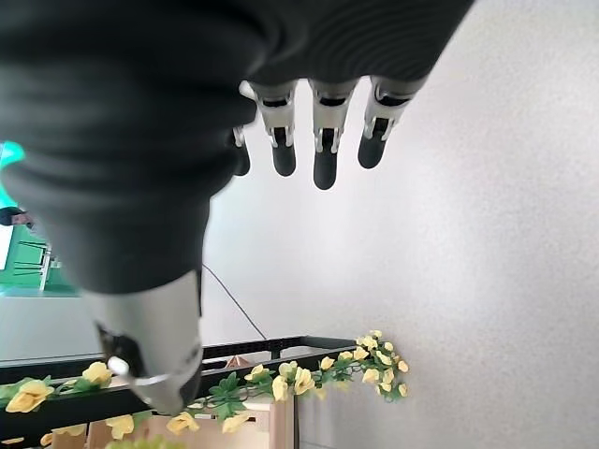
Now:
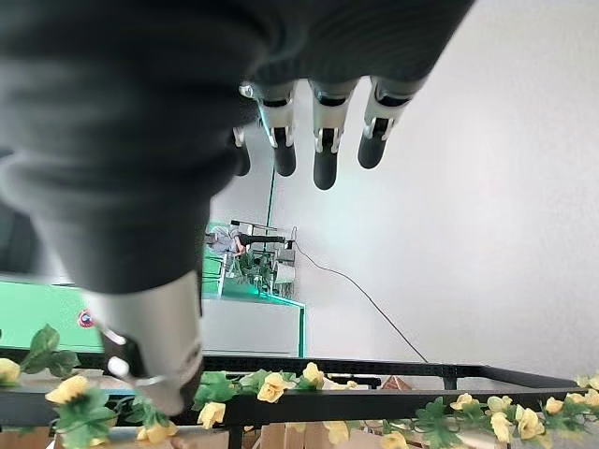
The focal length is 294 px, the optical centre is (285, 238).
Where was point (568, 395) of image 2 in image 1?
[340, 353]
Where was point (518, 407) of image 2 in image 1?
[298, 369]
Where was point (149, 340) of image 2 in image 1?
on the gripper
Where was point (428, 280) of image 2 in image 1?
[269, 266]
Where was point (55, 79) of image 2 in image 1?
on the gripper
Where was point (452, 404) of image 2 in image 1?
[246, 376]
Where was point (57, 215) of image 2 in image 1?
on the gripper
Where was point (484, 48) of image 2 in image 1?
hidden
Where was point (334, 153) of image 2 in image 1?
on the gripper
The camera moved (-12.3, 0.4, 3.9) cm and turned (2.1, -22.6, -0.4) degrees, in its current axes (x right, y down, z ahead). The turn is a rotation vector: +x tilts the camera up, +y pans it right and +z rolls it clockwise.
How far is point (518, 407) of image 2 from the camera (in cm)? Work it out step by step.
Same point in image 1: (298, 369)
Lens distortion: small
Corrected for the turn = (298, 369) rotated by (-2.1, 22.6, 0.4) degrees = (423, 397)
Disparity in x = 423 - 518 = -95 px
Pixels from centre = 423 - 285 = 138 px
Depth = (focal length · move right - pixels from centre · move ahead) / disparity = (294 · (-12.3) - 138 · 3.9) / (-95) = (-3616.2 - 538.2) / (-95) = -4154.4 / (-95) = 43.7 cm
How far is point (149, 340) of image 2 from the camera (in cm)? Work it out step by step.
Same point in image 1: it moves with the camera, so can't triangulate
Depth by eye ≈ 6.8 cm
